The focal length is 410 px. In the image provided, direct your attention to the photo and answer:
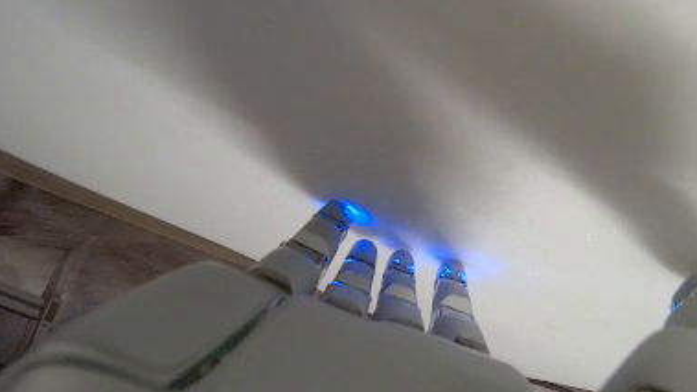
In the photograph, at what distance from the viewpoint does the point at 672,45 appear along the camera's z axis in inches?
2.45

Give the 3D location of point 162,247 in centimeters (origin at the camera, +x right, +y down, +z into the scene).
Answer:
(-21.6, 6.1, 56.2)

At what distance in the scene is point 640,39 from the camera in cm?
6.4

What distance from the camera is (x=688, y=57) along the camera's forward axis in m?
0.062

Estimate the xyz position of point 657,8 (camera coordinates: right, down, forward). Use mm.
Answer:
(50, -29, 59)

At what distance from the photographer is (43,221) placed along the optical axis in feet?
1.846

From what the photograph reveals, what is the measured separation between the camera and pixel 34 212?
0.569 meters

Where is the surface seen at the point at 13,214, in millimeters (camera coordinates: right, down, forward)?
(-368, 24, 570)

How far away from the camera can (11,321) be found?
0.506 metres

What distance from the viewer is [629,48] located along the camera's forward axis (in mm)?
66

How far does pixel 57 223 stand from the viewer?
0.561 m

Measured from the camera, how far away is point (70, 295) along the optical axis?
518 millimetres
